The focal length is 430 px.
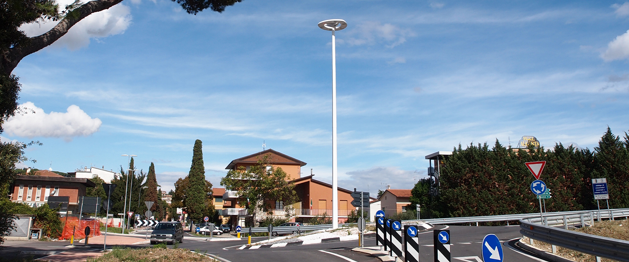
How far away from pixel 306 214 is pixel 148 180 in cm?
3878

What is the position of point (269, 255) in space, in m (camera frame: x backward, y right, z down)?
(-15.52, -1.62, 4.47)

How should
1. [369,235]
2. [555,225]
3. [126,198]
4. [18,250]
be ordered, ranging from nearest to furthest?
[18,250] < [555,225] < [369,235] < [126,198]

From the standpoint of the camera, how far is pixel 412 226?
10.6m

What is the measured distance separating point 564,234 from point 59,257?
50.3 ft

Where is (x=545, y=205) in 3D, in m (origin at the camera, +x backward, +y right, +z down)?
(-39.38, 20.86, 6.76)

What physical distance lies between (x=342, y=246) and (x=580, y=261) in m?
8.94

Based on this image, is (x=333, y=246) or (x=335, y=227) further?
(x=335, y=227)

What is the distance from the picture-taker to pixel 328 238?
75.8ft

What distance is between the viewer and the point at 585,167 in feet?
133

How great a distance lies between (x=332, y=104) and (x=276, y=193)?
2207 centimetres

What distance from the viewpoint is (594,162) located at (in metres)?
40.3

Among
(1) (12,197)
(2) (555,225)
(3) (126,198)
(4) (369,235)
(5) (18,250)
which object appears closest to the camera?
(5) (18,250)

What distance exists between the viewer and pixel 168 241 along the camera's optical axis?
26.2 metres

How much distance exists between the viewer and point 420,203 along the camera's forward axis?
47.7 metres

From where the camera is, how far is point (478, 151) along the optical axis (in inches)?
1624

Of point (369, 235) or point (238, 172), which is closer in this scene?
point (369, 235)

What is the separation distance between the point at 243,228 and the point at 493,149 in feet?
81.1

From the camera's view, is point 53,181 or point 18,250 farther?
point 53,181

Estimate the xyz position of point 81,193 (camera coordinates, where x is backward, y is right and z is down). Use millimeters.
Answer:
(-46102, -25109, 6757)

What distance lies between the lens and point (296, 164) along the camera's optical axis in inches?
2650

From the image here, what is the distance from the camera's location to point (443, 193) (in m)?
40.8

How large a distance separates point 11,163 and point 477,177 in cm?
3727
